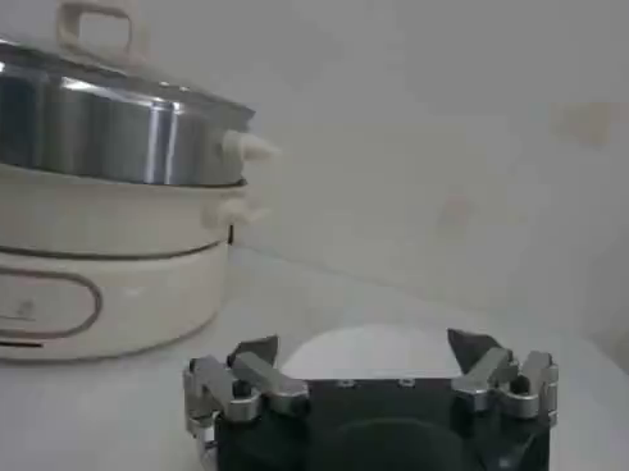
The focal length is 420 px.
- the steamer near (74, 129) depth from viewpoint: 29 centimeters
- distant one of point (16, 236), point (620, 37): point (620, 37)
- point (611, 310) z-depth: 61 centimeters
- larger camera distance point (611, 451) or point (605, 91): point (605, 91)
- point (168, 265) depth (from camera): 36 centimeters
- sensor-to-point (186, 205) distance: 35 centimeters
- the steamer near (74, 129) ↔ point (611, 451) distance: 50 centimeters
